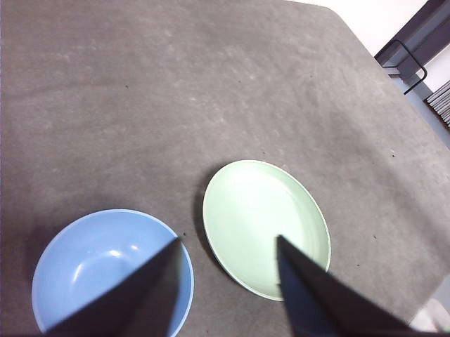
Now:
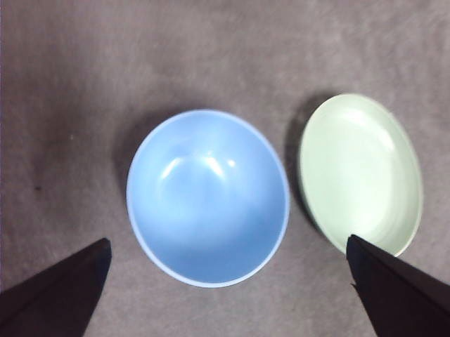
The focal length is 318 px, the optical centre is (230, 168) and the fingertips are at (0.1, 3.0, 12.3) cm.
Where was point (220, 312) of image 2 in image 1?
out of view
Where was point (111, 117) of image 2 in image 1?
[21, 241]
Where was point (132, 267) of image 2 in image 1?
out of view
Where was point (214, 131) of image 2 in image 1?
[113, 227]
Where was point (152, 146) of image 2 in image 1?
[52, 257]
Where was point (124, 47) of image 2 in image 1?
[26, 179]
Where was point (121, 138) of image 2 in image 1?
[33, 257]
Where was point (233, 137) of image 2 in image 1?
[133, 227]
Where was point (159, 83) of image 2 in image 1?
[63, 200]
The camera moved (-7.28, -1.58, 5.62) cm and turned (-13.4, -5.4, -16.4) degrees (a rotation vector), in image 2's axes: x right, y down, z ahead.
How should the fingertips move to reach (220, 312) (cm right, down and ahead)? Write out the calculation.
Match in image 1: out of view, so can't triangulate
Depth ≈ 28.9 cm
Right of the camera ≈ -0.9 cm
Down from the camera ≈ 12.9 cm
Offset = (right, down, depth) − fingertips = (-0.9, 12.9, 28.9) − (0.1, 3.0, 12.3) = (-1.0, 9.9, 16.6) cm
Would closing now pinch that exact spot? no
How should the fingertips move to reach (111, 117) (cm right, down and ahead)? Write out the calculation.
Match in image 1: (21, 241)
Lens distortion: small
Without the rotation = (21, 241) rotated by (13.4, 5.4, 16.4) degrees = (61, 111)
Shift in x = 61 − 111 = -50 px
Pixels from centre = 61 − 230 = -169 px
Depth = (focal length × move right − pixels from centre × move ahead) / shift = (318 × (-7.28) − (-169) × 5.62) / (-50) = (-2315.04 − (-949.78)) / (-50) = -1365.26 / (-50) = 27.3 cm
Right of the camera = (x − centre x) × depth / focal length = (111 − 230) × 27.3 / 318 = -10.2 cm
Down from the camera = (y − centre y) × depth / focal length = (117 − 168) × 27.3 / 318 = -4.4 cm
Offset = (right, down, depth) − fingertips = (-10.2, -4.4, 27.3) − (0.1, 3.0, 12.3) = (-10.3, -7.4, 15.0) cm
Would closing now pinch that exact spot? no
